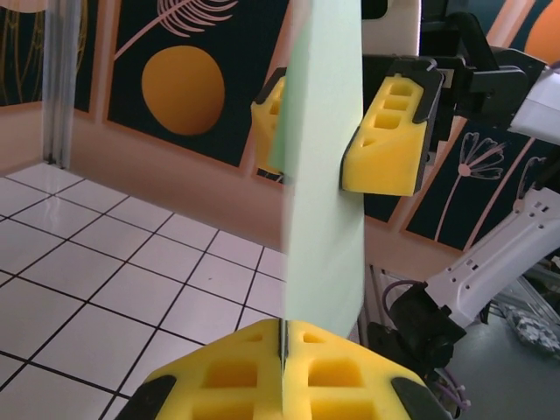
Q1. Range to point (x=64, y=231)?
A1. 560 millimetres

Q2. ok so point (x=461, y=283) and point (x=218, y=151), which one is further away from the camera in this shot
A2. point (x=218, y=151)

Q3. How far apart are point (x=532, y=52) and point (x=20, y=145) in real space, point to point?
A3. 990 millimetres

